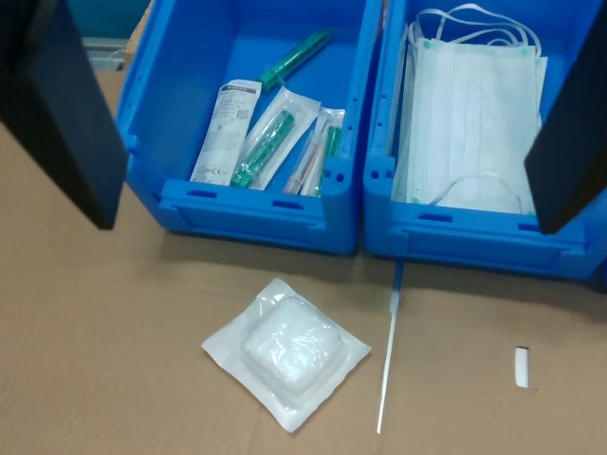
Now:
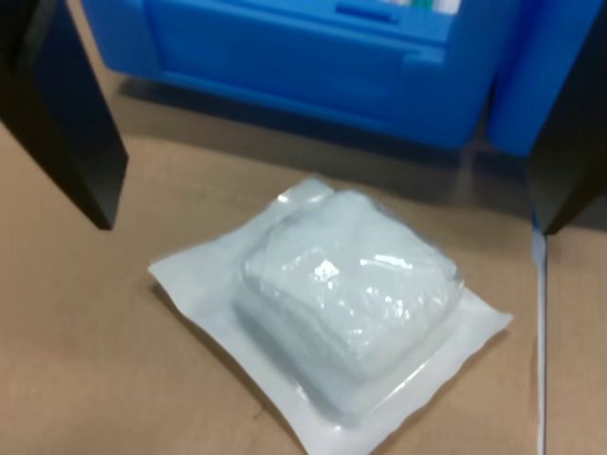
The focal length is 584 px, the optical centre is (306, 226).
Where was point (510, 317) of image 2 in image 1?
[370, 347]
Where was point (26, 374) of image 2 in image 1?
[157, 403]
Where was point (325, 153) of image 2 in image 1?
[283, 256]
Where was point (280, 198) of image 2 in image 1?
[260, 294]
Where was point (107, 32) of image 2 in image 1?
[159, 218]
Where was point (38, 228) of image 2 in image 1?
[145, 328]
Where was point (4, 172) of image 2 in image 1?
[121, 297]
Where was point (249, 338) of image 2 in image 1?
[250, 375]
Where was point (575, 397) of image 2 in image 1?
[399, 383]
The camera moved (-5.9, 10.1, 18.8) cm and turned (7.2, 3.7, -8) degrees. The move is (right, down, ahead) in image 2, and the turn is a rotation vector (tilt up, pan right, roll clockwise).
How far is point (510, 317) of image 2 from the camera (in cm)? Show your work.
Match in image 1: (370, 347)
Lens distortion: small
Corrected for the turn = (370, 347) rotated by (-7.2, -3.7, 8) degrees = (311, 431)
Disparity in x = 311 - 510 = -199 px
Pixels from centre = 311 - 306 = 5 px
Depth = (focal length × move right - pixels from centre × move ahead) / disparity = (584 × (-5.9) - 5 × 18.8) / (-199) = (-3445.6 - 94) / (-199) = -3539.6 / (-199) = 17.8 cm
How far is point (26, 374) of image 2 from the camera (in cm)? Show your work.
Match in image 1: (157, 403)
Lens distortion: small
Corrected for the turn = (157, 403) rotated by (-7.2, -3.7, 8) degrees = (78, 464)
Disparity in y = 464 - 374 = 90 px
Pixels from centre = 464 - 226 = 238 px
Depth = (focal length × move down - pixels from centre × move ahead) / disparity = (584 × 10.1 - 238 × 18.8) / 90 = (5898.4 - 4474.4) / 90 = 1424 / 90 = 15.8 cm
